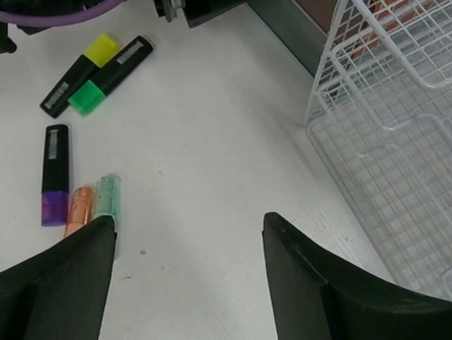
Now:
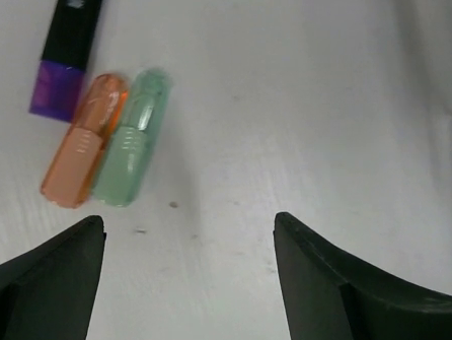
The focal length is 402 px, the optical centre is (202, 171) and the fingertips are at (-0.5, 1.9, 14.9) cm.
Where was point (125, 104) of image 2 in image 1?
[94, 200]
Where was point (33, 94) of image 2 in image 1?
[42, 214]
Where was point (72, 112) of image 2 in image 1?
[66, 217]
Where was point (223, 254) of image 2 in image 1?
[186, 274]
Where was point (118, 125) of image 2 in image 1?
[93, 213]
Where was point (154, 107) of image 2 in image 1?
[112, 195]
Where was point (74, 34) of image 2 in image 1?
[56, 172]
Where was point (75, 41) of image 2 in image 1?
[58, 176]
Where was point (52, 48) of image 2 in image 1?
[46, 184]
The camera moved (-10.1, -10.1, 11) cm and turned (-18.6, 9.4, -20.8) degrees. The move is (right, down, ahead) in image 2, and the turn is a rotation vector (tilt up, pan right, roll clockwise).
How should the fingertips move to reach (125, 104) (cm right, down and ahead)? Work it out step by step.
Match in image 1: (94, 200)
Lens distortion: small
Corrected for the turn = (94, 200) rotated by (18.6, -9.4, 20.8) degrees = (35, 9)
Disparity in y = 9 - 104 = -95 px
Pixels from centre = 9 - 171 = -162 px
Depth = (focal length · move down - pixels from centre · move ahead) / disparity = (402 · (-10.1) - (-162) · 11) / (-95) = (-4060.2 - (-1782)) / (-95) = -2278.2 / (-95) = 24.0 cm
Right of the camera = (x - centre x) · depth / focal length = (125 - 202) · 24.0 / 402 = -4.6 cm
Down from the camera = (y - centre y) · depth / focal length = (104 - 171) · 24.0 / 402 = -4.0 cm
From the fingertips = (right, down, depth) - fingertips = (-4.6, -4.0, 24.0) - (-0.5, 1.9, 14.9) = (-4.1, -5.9, 9.1) cm
Would closing now pinch that exact spot? no
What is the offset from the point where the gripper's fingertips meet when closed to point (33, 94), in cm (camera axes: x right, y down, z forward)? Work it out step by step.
Match in image 1: (42, 214)
Lens distortion: small
Corrected for the turn = (42, 214) rotated by (18.6, -9.4, 20.8) degrees = (-29, 1)
Disparity in y = 1 - 94 = -93 px
Pixels from centre = 1 - 171 = -170 px
Depth = (focal length · move down - pixels from centre · move ahead) / disparity = (402 · (-10.1) - (-170) · 11) / (-93) = (-4060.2 - (-1870)) / (-93) = -2190.2 / (-93) = 23.6 cm
Right of the camera = (x - centre x) · depth / focal length = (33 - 202) · 23.6 / 402 = -9.9 cm
Down from the camera = (y - centre y) · depth / focal length = (94 - 171) · 23.6 / 402 = -4.5 cm
From the fingertips = (right, down, depth) - fingertips = (-9.9, -4.5, 23.6) - (-0.5, 1.9, 14.9) = (-9.4, -6.4, 8.7) cm
Would closing now pinch that exact spot? no
